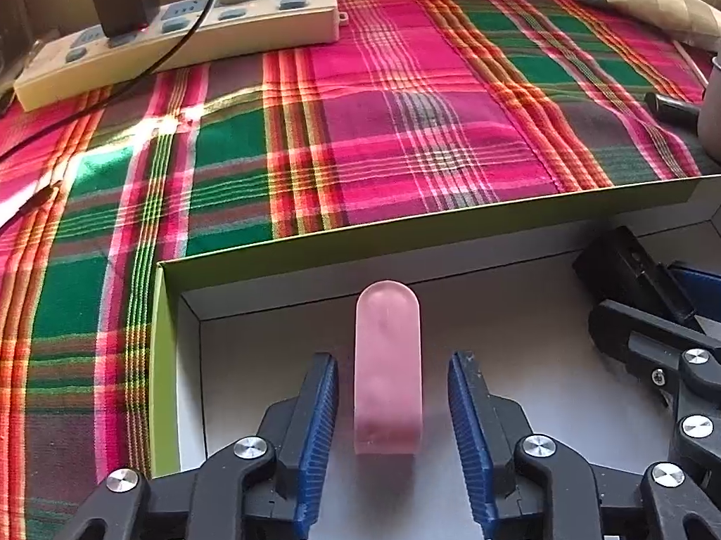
Prompt: At a constant speed, which of the white power strip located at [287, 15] or the pink bar would the camera reach sooner if heading straight for it?
Response: the pink bar

Prompt: Printing this photo line by line beginning at the top, would the pink bar start printing later than the white power strip?
Response: yes

